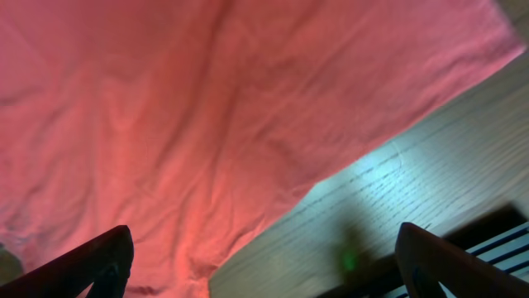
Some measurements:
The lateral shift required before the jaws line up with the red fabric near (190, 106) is 75 mm to the left.
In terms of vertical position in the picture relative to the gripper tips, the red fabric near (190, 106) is further up.
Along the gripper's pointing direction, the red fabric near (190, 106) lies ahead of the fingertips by 196 mm.
